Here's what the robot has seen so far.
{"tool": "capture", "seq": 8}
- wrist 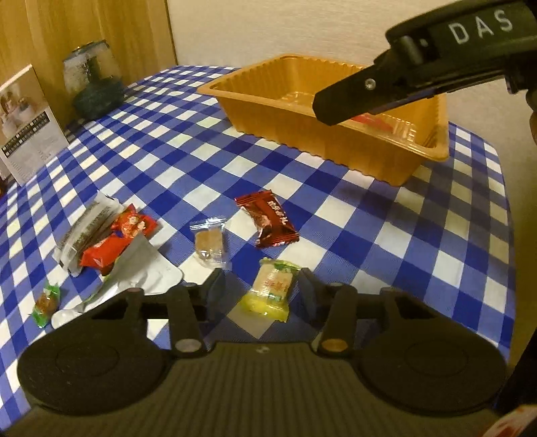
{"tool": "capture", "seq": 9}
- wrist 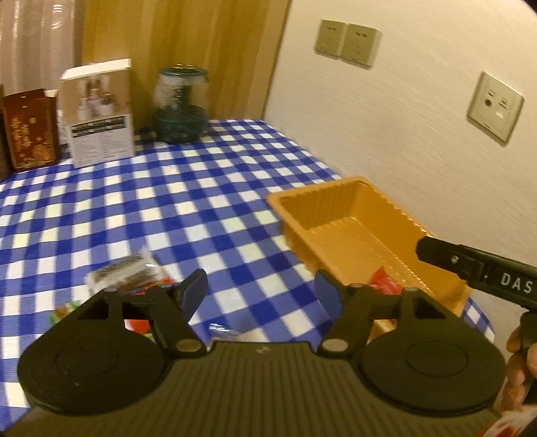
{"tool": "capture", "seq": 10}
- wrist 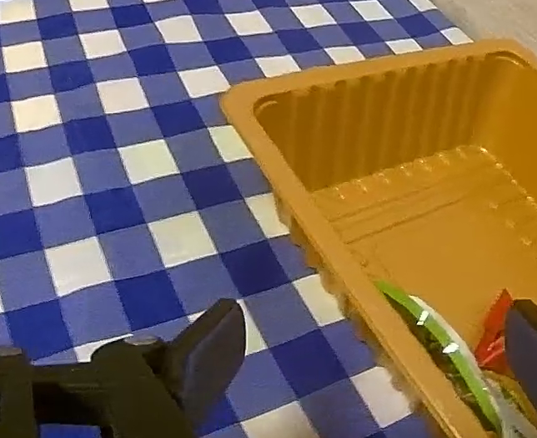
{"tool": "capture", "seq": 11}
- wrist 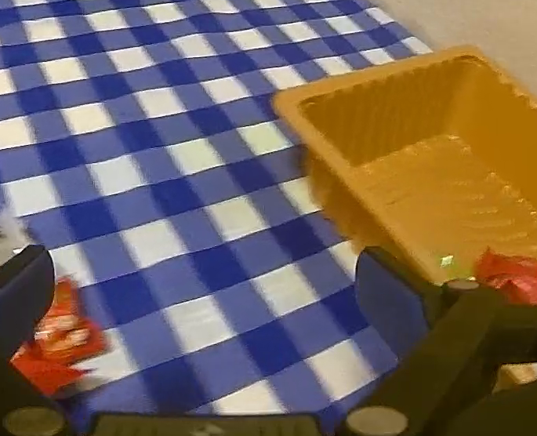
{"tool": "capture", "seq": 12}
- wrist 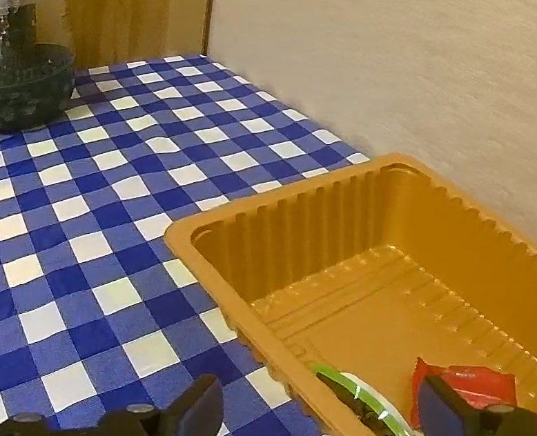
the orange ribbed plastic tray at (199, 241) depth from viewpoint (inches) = 11.6
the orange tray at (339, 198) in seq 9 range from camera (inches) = 15.3
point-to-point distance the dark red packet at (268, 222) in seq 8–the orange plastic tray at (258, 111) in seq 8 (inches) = 5.0
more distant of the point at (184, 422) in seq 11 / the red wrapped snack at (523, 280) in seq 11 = red wrapped snack at (523, 280) in seq 11
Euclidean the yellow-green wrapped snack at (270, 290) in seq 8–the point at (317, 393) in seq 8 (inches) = 4.1
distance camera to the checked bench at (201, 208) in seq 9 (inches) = 14.6
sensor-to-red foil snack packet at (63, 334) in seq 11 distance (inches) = 10.1
